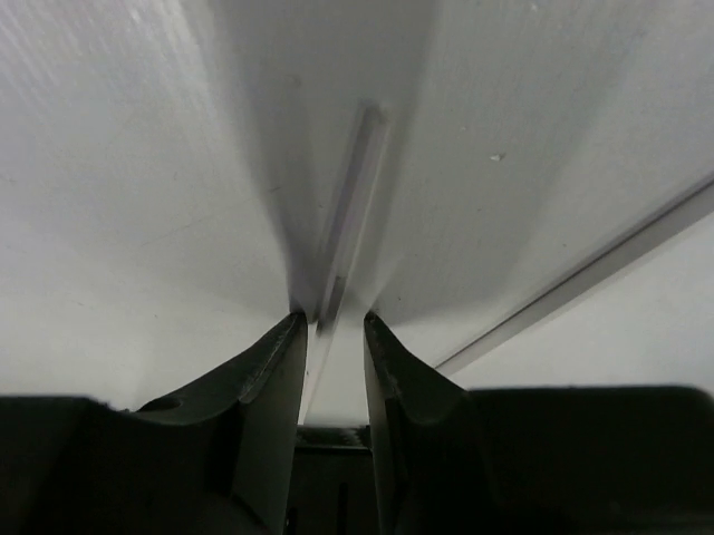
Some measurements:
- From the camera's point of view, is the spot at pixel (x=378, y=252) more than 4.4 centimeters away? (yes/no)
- yes
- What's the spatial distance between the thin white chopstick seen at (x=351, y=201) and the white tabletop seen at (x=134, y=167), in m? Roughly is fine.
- Somewhere around 0.04 meters.
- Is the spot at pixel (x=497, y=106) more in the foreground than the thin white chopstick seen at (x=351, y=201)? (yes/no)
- yes
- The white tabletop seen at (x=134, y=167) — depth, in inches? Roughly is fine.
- The white tabletop seen at (x=134, y=167) sits about 3 inches away.
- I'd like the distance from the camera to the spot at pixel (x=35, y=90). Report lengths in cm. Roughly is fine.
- It's about 7 centimeters away.
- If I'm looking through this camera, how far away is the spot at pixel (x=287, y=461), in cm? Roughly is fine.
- About 11 centimeters from the camera.
